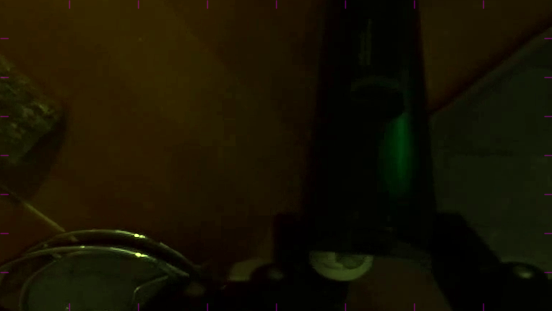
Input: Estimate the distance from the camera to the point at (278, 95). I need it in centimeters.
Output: 30.3 centimeters
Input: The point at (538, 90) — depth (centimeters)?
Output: 30.6 centimeters
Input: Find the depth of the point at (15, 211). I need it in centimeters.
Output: 32.8 centimeters
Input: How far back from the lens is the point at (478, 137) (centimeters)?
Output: 31.9 centimeters
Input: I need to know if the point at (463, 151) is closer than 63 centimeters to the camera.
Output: Yes
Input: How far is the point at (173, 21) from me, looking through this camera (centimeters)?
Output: 27.9 centimeters
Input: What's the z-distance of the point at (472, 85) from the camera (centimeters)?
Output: 30.8 centimeters
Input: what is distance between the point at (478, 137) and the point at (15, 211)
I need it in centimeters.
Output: 28.7 centimeters
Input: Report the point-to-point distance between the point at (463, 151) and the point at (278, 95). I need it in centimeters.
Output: 11.9 centimeters
